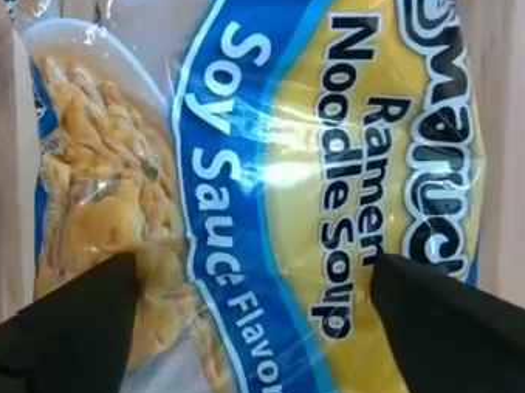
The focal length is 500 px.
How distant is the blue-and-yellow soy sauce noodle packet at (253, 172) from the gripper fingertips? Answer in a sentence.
That's about 2.4 cm.
